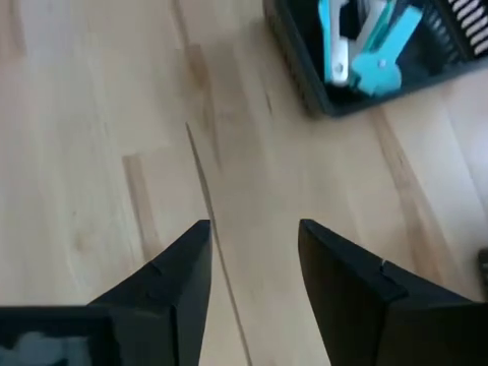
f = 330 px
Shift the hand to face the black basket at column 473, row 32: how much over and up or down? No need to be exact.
Right by 0.15 m; up by 0.07 m
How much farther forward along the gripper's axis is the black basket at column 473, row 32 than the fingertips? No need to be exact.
0.15 m
